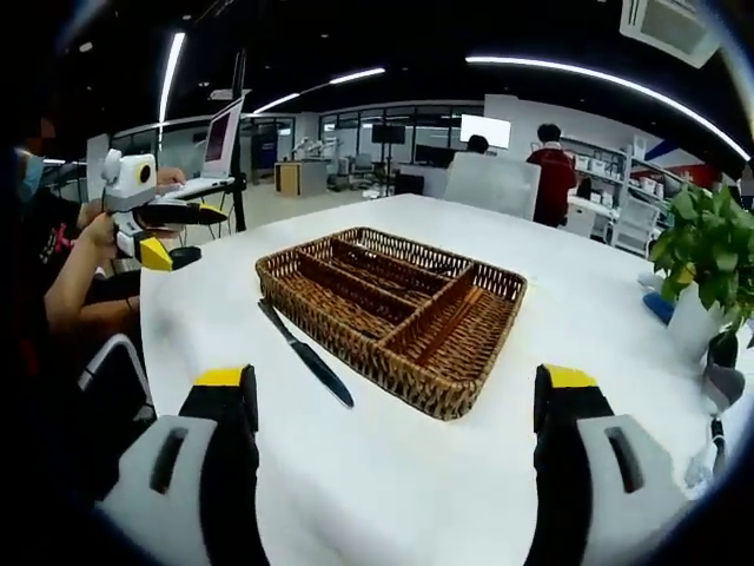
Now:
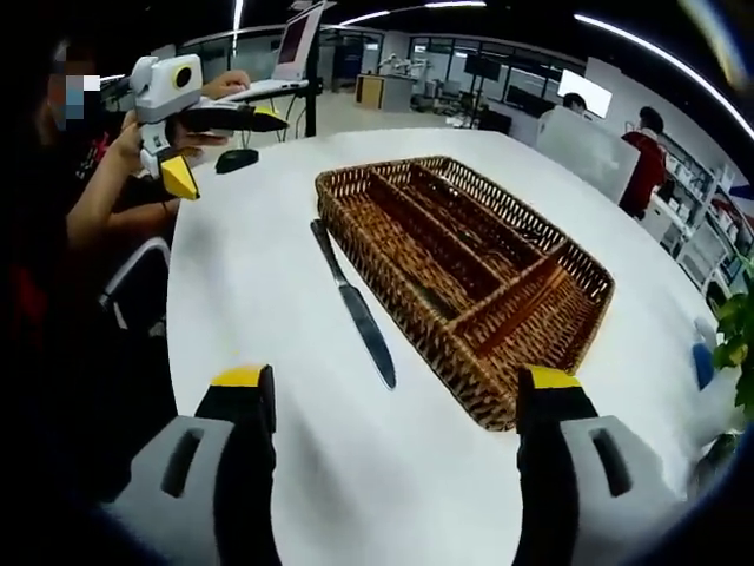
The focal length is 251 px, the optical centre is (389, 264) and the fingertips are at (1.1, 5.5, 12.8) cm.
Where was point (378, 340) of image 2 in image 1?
[331, 376]
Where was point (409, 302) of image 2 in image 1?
[346, 339]
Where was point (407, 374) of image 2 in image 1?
[360, 395]
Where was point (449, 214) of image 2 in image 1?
[369, 273]
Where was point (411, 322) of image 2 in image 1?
[353, 354]
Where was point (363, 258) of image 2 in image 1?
[305, 319]
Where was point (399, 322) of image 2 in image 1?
[344, 359]
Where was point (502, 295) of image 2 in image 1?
[419, 316]
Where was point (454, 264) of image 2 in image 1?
[378, 308]
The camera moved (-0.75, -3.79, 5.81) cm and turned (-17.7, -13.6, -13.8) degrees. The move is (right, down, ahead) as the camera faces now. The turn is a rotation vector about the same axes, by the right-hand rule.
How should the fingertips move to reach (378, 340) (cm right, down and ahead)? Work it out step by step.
Same point in image 1: (331, 376)
Lens distortion: too large to triangulate
Estimated depth ~ 20.7 cm
Right of the camera ~ -0.9 cm
Down from the camera ~ 6.5 cm
From the fingertips = (right, down, depth) - fingertips = (-0.9, 6.5, 20.7) - (1.1, 5.5, 12.8) = (-2.0, 1.0, 7.9) cm
If I closed now, would that point be between the fingertips? no
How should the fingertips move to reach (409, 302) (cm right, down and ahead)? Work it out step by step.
Same point in image 1: (346, 339)
Lens distortion: small
Without the rotation = (346, 339) rotated by (17.7, 13.6, 13.8) degrees = (400, 255)
Parallax in y = 255 - 302 = -47 px
Pixels from centre = 255 - 264 = -9 px
Depth = (focal length * move down - pixels from centre * move ahead) / parallax = (251 * (-3.79) - (-9) * 5.81) / (-47) = (-951.29 - (-52.29)) / (-47) = -899 / (-47) = 19.1 cm
Right of the camera = (x - centre x) * depth / focal length = (409 - 389) * 19.1 / 251 = 1.5 cm
Down from the camera = (y - centre y) * depth / focal length = (302 - 264) * 19.1 / 251 = 2.9 cm
From the fingertips = (right, down, depth) - fingertips = (1.5, 2.9, 19.1) - (1.1, 5.5, 12.8) = (0.4, -2.6, 6.3) cm
If I closed now, would that point be between the fingertips? no
